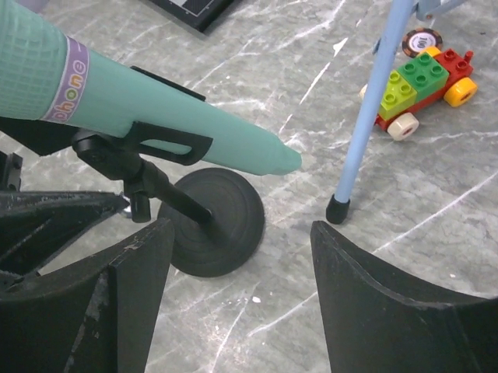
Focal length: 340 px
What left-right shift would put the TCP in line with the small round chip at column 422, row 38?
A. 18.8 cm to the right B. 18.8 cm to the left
A. 18.8 cm to the right

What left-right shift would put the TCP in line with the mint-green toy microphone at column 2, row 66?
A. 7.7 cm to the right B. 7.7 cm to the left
B. 7.7 cm to the left

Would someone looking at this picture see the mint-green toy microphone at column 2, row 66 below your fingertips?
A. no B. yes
A. no

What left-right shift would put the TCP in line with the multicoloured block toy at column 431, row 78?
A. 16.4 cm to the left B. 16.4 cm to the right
B. 16.4 cm to the right

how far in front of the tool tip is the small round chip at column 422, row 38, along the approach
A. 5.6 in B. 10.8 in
B. 10.8 in

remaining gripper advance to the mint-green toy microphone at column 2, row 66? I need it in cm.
1.9 cm

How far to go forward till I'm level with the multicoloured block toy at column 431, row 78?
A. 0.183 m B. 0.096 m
A. 0.183 m

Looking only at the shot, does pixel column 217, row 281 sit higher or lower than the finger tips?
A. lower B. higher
A. lower

